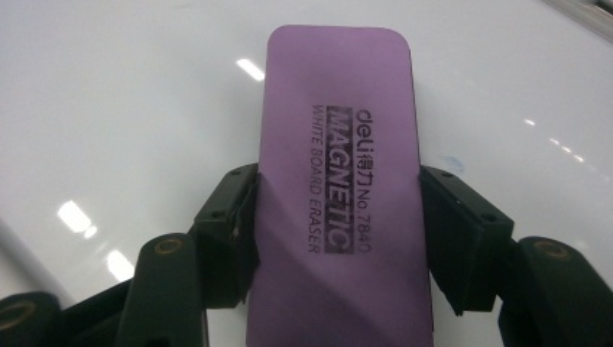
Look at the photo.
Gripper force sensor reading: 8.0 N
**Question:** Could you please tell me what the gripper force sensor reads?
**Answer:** The gripper force sensor reads 8.0 N.

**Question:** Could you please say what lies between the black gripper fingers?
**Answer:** A purple whiteboard eraser is between the gripper fingers.

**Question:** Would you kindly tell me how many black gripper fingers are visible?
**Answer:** Two

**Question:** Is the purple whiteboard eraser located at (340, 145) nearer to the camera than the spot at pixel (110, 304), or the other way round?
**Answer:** the spot at pixel (110, 304)

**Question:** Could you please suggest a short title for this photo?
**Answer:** Magnetic whiteboard eraser

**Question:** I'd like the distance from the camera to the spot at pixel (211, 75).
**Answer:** approximately 5 inches

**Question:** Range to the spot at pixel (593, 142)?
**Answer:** approximately 5 inches

